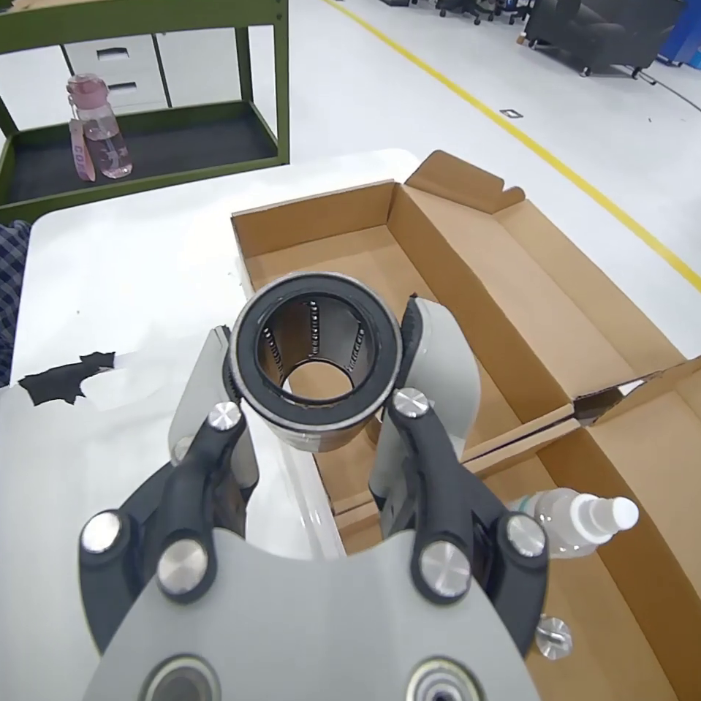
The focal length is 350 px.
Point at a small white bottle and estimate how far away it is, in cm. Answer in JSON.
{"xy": [571, 512], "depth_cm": 18.7}
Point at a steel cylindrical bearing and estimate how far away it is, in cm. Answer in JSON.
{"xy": [316, 373], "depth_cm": 35.8}
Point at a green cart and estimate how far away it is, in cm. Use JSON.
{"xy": [107, 28], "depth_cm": 53.9}
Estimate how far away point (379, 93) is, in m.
2.205
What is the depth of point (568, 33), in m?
2.825
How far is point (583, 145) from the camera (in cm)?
202.7
